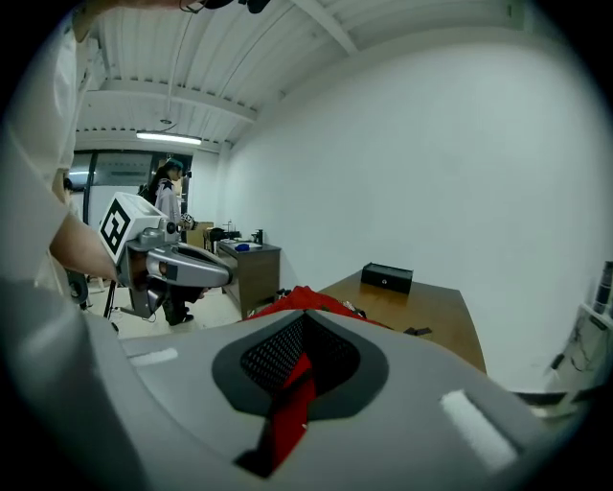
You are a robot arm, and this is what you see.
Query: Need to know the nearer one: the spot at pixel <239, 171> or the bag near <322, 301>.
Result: the bag near <322, 301>
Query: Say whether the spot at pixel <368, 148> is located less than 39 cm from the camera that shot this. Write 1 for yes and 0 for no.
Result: 0
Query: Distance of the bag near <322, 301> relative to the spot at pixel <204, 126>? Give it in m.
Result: Somewhere around 3.704 m.
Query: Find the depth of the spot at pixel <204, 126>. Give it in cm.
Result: The spot at pixel <204, 126> sits about 207.8 cm away.
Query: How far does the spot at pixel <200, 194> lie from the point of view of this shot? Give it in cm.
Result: Close to 295.3 cm.
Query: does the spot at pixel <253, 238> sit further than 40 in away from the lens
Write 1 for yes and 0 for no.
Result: 1
